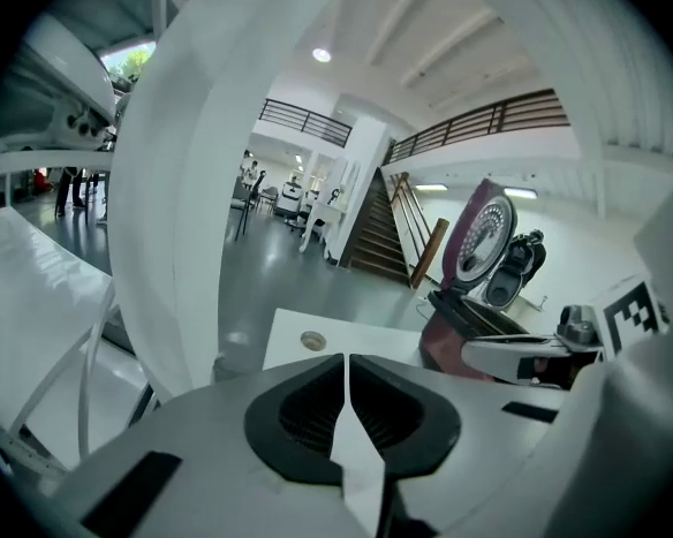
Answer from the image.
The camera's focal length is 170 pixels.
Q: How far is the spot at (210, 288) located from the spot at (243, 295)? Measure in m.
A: About 0.938 m.
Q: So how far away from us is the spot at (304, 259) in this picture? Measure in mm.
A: 2432 mm from the camera.
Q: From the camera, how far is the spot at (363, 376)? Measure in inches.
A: The depth is 3.4 in.
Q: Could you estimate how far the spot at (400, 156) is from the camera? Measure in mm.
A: Looks like 4463 mm.
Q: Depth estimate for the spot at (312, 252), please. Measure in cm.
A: Roughly 277.5 cm from the viewpoint.
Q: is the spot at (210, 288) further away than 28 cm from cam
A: Yes
